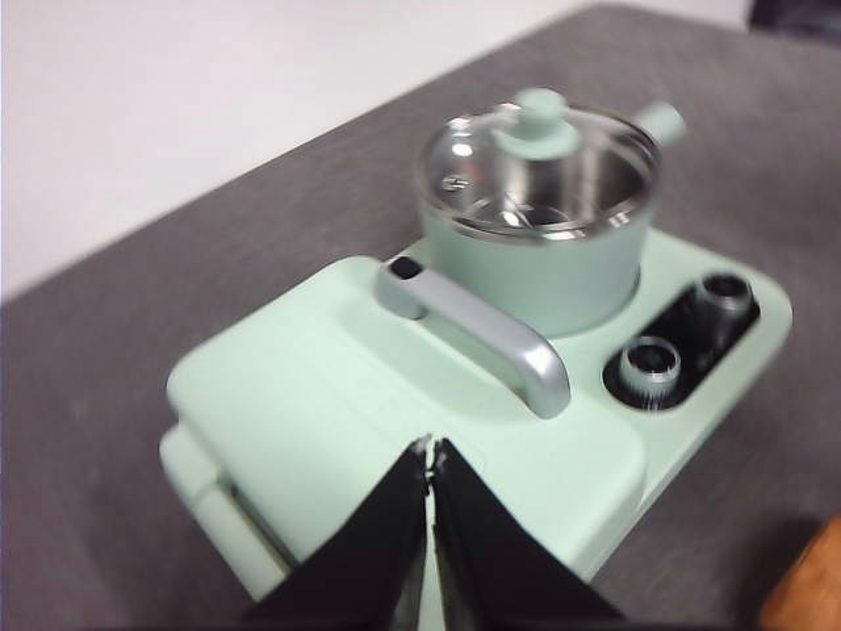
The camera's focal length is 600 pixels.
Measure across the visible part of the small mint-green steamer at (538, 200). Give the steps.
True span ≈ 15.6 cm
Edges: (419, 165), (647, 232)
Span in pixels = √((647 − 419)² + (232 − 165)²) = 238 px
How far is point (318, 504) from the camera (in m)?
0.298
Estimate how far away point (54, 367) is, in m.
0.516
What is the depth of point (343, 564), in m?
0.078
